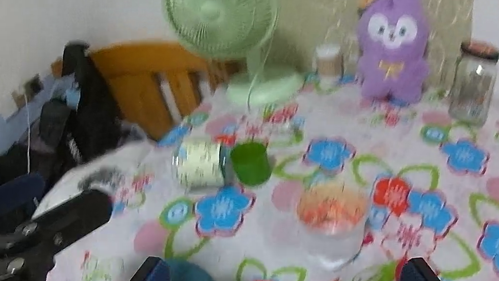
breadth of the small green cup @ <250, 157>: 4.8 centimeters
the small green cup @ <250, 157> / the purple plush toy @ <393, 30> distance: 34.4 centimeters
